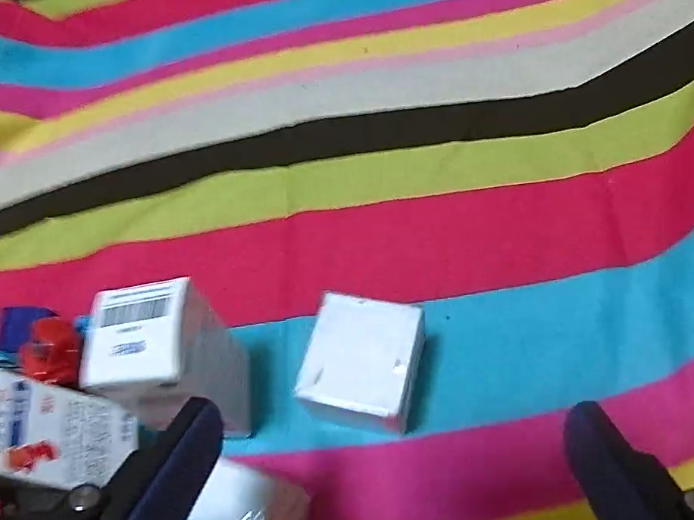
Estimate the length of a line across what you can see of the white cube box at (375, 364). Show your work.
True size ≈ 4.1 cm
Endpoints: (306, 351), (416, 372)
Size in the image = √((416 - 306)² + (372 - 351)²) = 112 px
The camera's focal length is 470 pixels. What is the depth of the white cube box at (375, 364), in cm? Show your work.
Depth = focal length × true size / size in the image = 470 × 4.1 / 112 = 17.2 cm
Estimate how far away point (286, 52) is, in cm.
37.8
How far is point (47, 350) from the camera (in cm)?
16.9
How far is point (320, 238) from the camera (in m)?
0.246
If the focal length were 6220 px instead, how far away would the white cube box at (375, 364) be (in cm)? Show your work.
Depth = focal length × true size / size in the image = 6220 × 4.1 / 112 = 227.7 cm
